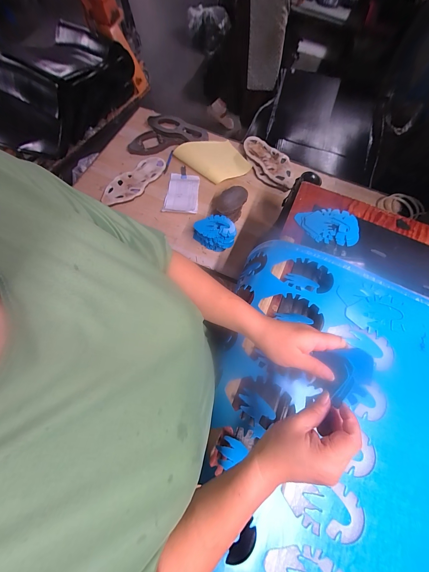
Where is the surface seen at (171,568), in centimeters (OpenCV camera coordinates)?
(-4.4, 29.2, 23.6)

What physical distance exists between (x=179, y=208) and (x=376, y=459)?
2.769ft

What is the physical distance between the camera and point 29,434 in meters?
0.138

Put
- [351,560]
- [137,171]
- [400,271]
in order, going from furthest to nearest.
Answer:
[137,171], [400,271], [351,560]

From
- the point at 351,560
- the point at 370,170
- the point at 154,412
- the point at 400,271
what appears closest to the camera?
the point at 154,412

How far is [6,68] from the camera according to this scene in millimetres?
1692

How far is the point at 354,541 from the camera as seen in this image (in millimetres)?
332

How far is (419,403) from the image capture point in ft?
1.314

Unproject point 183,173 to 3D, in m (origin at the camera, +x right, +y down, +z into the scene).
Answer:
(-0.127, -0.457, 0.928)

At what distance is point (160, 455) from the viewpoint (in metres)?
0.207

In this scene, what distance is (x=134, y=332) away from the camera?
0.729ft

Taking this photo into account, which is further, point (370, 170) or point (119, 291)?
point (370, 170)

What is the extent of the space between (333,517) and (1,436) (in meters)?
0.448

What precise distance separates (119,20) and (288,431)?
113.04 inches

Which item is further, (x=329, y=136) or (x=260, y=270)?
(x=329, y=136)

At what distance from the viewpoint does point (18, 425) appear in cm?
13.6

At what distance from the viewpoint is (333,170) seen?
1.266 meters

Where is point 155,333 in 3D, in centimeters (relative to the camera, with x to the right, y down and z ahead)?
(-6.1, 5.0, 24.0)

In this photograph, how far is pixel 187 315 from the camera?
0.940 feet

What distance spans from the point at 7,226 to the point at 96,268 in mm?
69

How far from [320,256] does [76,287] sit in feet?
1.504

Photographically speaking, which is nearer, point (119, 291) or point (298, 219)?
point (119, 291)

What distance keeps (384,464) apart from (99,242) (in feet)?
1.709
